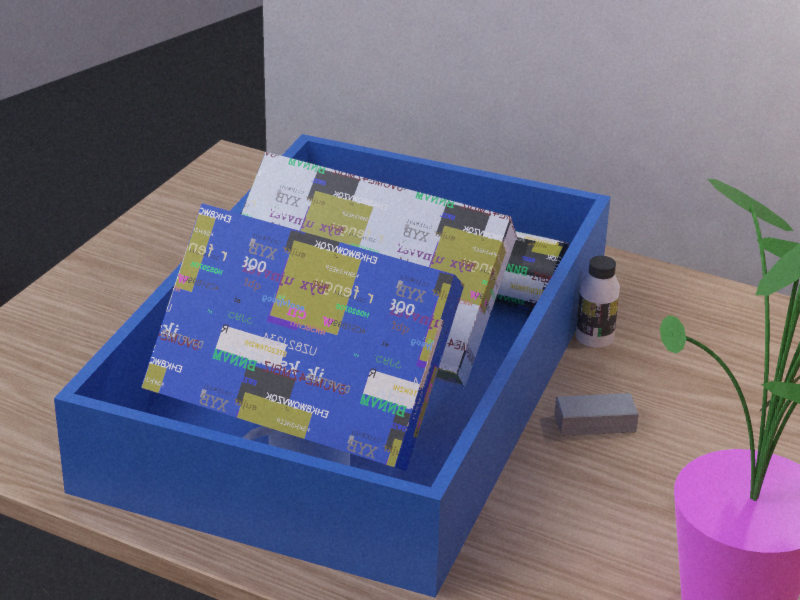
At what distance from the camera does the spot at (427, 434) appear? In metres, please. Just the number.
1.78

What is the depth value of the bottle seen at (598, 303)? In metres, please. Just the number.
1.89

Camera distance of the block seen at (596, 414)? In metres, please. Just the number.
1.77

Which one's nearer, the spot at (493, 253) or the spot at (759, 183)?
spot at (493, 253)

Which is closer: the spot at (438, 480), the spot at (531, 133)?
spot at (438, 480)

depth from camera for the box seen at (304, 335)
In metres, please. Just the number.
1.60

